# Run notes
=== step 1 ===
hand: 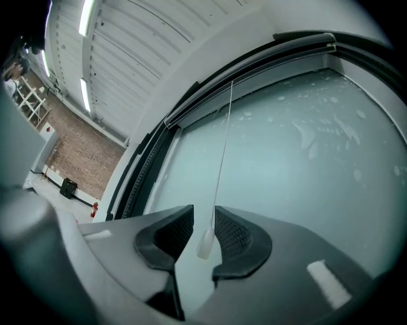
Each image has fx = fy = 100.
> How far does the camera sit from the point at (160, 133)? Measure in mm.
~580 millimeters
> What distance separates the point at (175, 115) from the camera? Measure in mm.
~521 millimeters
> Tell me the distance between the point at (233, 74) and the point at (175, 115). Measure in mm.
~375 millimeters
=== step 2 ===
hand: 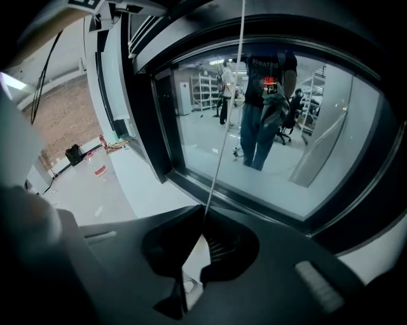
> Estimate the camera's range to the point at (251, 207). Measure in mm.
~518 millimeters
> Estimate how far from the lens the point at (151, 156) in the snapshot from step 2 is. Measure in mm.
~588 millimeters
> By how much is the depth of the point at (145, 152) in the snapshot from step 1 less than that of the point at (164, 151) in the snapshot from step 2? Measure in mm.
156 millimeters
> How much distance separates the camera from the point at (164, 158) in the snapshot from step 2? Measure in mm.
~678 millimeters
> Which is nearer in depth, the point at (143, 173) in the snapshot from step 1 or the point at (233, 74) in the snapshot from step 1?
the point at (233, 74) in the snapshot from step 1
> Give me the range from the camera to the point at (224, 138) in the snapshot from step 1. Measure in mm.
~309 millimeters
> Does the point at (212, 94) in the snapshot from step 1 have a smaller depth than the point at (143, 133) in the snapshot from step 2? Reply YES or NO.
YES
